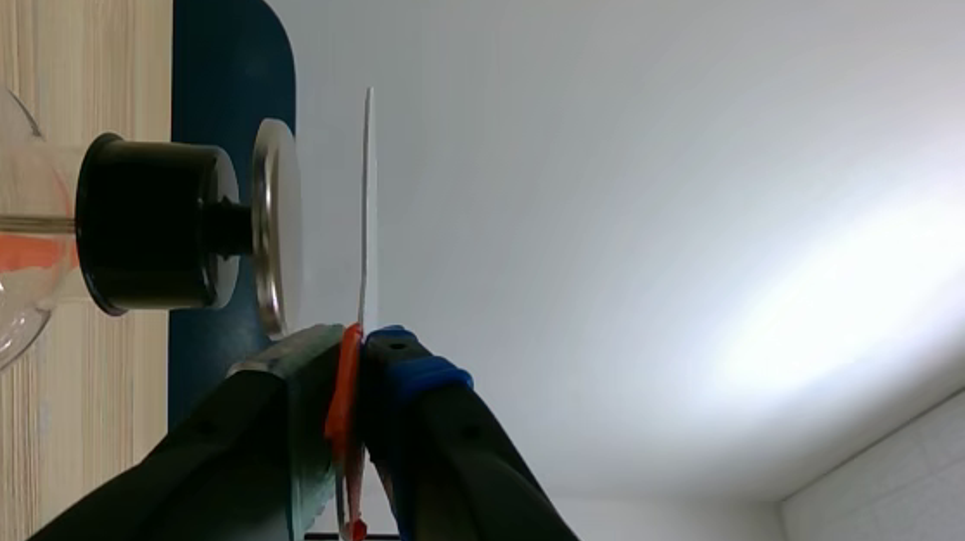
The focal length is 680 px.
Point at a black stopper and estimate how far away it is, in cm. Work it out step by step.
Location: (159, 218)
Edge pixels: (157, 143), (169, 307)
Size in pixels = sqrt((169 - 157)**2 + (307 - 143)**2) = 164 px
Actual size ~ 3.4 cm
Distance from the camera = focal length * actual size / size in pixels = 680 * 3.4 / 164 = 14.1 cm
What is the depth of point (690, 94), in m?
1.096
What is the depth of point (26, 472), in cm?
33.7
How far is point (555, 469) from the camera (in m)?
2.337
